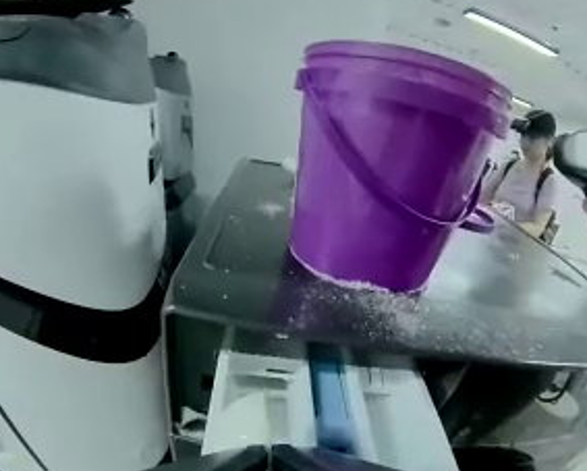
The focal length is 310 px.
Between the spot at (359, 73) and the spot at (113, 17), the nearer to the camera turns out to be the spot at (359, 73).
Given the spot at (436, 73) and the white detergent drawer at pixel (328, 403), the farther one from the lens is the white detergent drawer at pixel (328, 403).
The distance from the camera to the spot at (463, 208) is 0.230 m.
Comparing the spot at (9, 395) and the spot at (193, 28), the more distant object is the spot at (193, 28).
